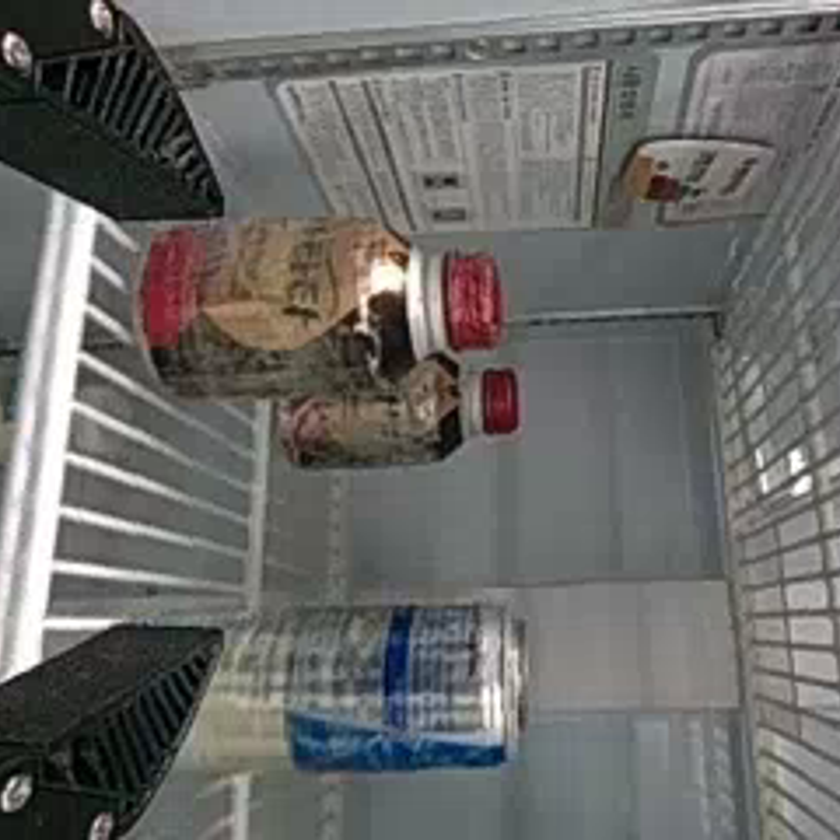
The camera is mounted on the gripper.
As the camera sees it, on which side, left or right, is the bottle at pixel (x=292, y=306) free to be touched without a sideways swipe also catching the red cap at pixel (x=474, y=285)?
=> Left
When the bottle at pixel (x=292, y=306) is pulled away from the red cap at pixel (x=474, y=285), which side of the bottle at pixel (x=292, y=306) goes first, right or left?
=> Left
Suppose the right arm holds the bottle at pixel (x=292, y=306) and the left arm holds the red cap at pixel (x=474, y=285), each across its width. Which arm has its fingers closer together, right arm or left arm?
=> Left arm
